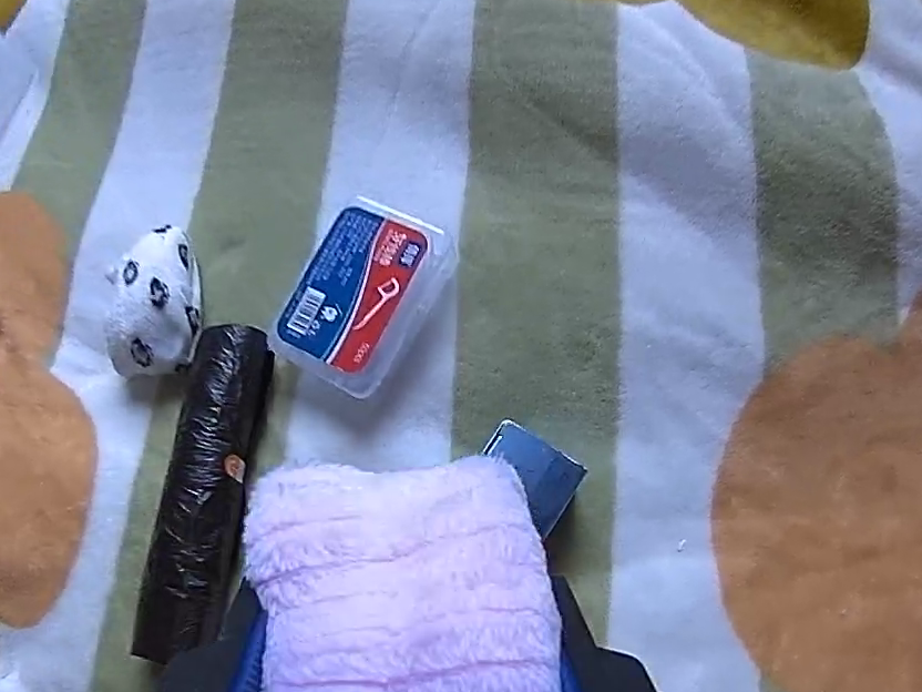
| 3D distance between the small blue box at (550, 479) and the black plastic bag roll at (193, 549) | 14 cm |
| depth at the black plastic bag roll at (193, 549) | 26 cm |
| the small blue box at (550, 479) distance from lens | 25 cm |
